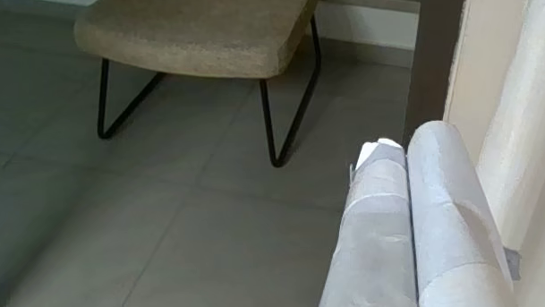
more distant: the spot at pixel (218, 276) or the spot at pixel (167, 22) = The spot at pixel (167, 22)
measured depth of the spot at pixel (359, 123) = 6 feet
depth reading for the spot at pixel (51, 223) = 5 feet
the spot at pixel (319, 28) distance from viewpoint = 7 feet
